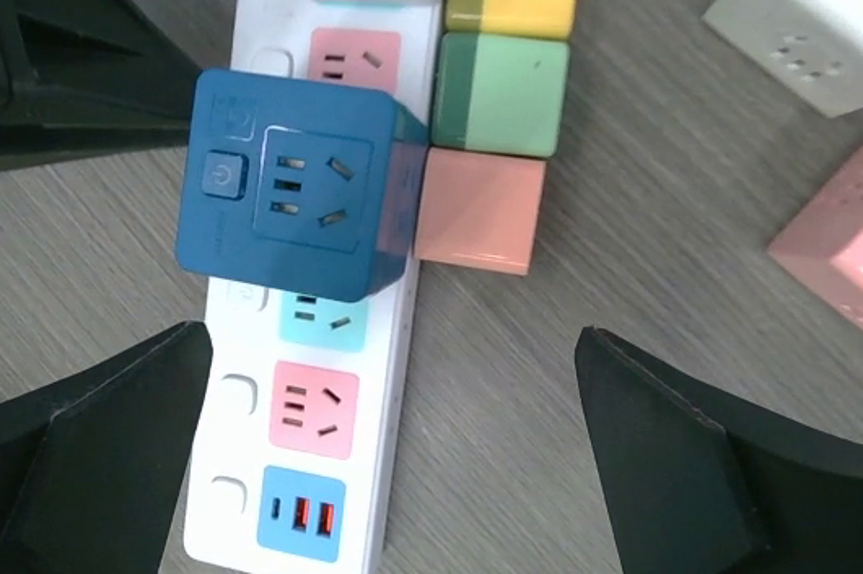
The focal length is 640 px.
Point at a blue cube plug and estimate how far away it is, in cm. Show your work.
Pixel: (303, 168)
Edge pixels: (287, 290), (316, 84)
Size in the image = √((316 - 287)² + (290 - 84)²) = 208 px
Real size ≈ 5.7 cm
Depth = focal length · real size / size in the image = 640 · 5.7 / 208 = 17.5 cm
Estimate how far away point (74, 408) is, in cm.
9.0
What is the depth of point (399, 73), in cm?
22.8
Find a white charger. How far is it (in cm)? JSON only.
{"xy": [819, 5], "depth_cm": 17.4}
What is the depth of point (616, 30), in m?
0.240
